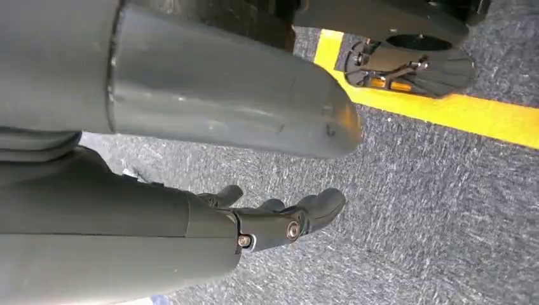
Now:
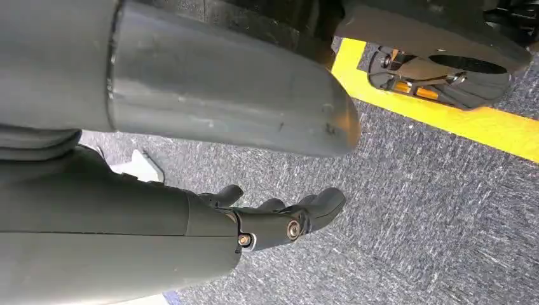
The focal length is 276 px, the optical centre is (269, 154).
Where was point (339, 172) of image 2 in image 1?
[326, 170]
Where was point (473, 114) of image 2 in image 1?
[444, 101]
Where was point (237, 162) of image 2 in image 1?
[227, 171]
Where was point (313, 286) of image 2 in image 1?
[311, 286]
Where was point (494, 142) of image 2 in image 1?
[466, 126]
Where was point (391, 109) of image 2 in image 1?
[370, 105]
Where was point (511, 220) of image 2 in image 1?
[490, 198]
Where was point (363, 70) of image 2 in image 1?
[340, 70]
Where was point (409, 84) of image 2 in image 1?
[383, 79]
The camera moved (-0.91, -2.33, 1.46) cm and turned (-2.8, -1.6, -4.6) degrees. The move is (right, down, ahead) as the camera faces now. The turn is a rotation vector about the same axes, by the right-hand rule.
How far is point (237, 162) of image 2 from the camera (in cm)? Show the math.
Same point in image 1: (227, 171)
Lens distortion: small
Corrected for the turn = (227, 171) rotated by (2.8, 1.6, 4.6) degrees = (234, 154)
Disparity in y = 154 - 162 = -8 px, too small to triangulate
Depth ~ 83.6 cm
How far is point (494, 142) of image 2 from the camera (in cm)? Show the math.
Same point in image 1: (466, 126)
Lens distortion: small
Corrected for the turn = (466, 126) rotated by (2.8, 1.6, 4.6) degrees = (481, 128)
Disparity in y = 128 - 142 = -14 px
Pixels from centre = 128 - 154 = -26 px
Depth = (focal length * move down - pixels from centre * move ahead) / disparity = (276 * (-2.33) - (-26) * 1.46) / (-14) = (-643.08 - (-37.96)) / (-14) = -605.12 / (-14) = 43.2 cm
